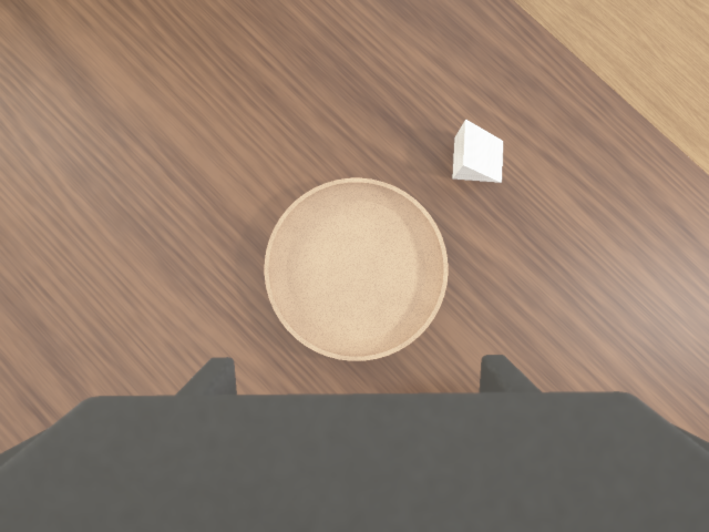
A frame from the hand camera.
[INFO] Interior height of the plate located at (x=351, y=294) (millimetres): 21
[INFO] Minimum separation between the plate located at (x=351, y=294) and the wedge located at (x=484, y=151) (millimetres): 59
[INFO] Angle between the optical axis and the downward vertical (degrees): 6
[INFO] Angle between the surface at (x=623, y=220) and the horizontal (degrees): 0
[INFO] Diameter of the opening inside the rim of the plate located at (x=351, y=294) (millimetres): 197
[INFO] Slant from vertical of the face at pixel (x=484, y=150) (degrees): 52
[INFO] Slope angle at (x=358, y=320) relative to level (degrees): 0
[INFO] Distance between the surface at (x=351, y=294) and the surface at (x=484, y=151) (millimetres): 229
